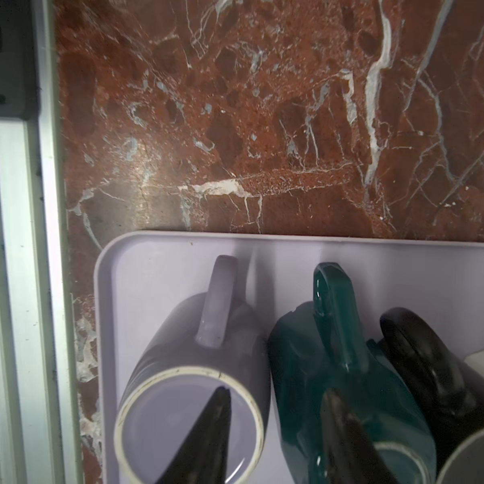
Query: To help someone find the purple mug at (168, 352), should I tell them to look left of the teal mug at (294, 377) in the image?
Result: yes
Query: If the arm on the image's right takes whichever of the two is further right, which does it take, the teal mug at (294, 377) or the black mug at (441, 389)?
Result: the black mug
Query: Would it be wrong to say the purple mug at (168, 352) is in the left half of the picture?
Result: no
